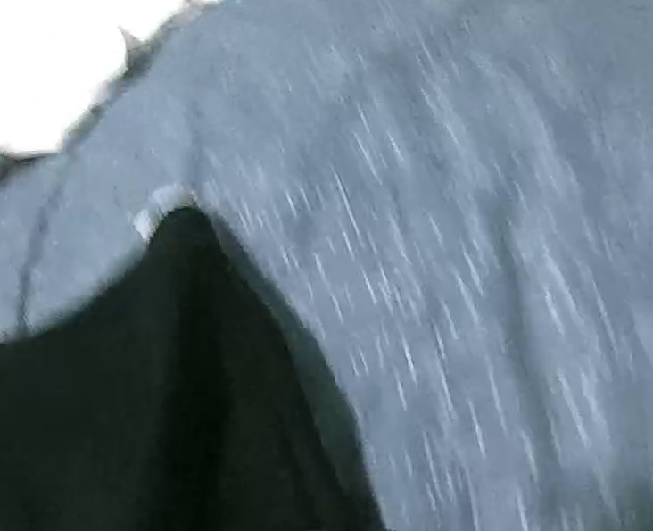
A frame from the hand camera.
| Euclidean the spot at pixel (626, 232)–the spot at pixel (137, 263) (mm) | 174 |
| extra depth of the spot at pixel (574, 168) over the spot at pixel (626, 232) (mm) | 24 |
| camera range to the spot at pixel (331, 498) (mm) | 135 |
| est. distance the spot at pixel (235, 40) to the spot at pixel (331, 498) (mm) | 338 |
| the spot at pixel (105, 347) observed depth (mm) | 182 |
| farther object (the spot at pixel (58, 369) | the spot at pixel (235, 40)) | spot at pixel (235, 40) |
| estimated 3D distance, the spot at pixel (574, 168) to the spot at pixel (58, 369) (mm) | 201 |
